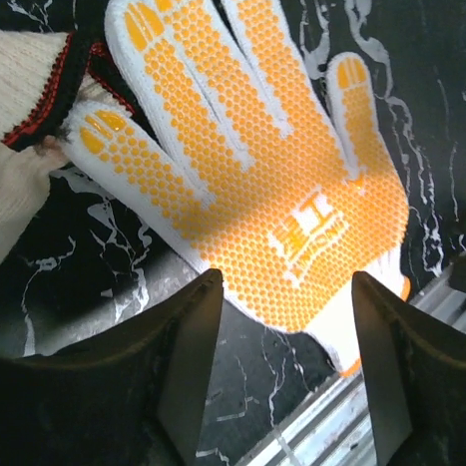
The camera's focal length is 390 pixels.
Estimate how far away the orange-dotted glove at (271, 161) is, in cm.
19.6
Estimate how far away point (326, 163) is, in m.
0.211
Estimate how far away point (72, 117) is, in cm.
12.7
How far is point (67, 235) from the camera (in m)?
0.150
